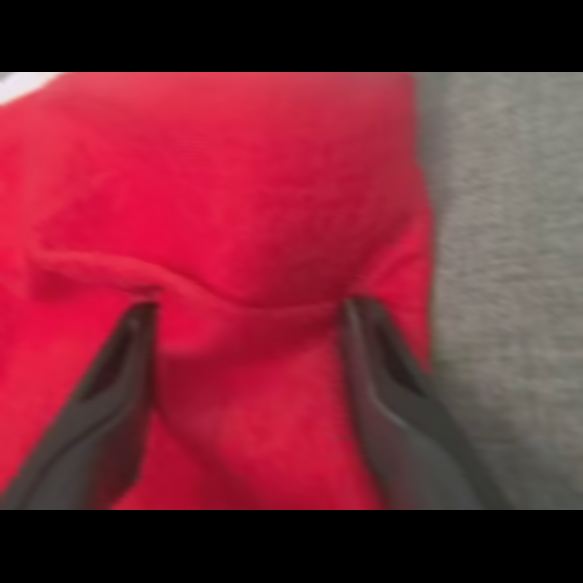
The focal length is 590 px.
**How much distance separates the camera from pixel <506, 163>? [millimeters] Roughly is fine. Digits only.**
87

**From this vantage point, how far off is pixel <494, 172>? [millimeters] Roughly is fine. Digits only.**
88

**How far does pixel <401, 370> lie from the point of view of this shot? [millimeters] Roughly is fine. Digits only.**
85

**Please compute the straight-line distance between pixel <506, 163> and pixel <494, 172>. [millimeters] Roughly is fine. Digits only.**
2

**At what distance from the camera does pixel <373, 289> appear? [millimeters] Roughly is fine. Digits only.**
98

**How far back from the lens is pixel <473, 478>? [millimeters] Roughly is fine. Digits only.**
71

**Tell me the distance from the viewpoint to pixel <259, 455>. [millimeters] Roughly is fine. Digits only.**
96

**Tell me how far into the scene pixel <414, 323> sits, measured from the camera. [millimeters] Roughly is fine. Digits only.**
93

